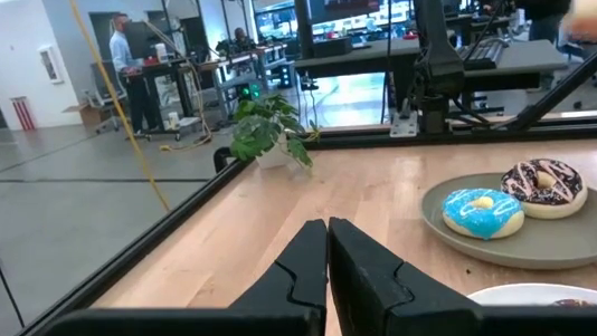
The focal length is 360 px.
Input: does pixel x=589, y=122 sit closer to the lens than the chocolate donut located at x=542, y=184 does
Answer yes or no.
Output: no
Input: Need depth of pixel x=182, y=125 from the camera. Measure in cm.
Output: That's 386.9 cm.
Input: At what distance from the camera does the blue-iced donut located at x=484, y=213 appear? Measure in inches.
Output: 15.1 in.
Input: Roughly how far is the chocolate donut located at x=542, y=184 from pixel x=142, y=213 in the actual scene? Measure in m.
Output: Best guess: 2.327 m.
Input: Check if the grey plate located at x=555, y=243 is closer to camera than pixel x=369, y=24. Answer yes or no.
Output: yes
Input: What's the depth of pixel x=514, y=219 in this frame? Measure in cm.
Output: Somewhere near 38.2 cm.
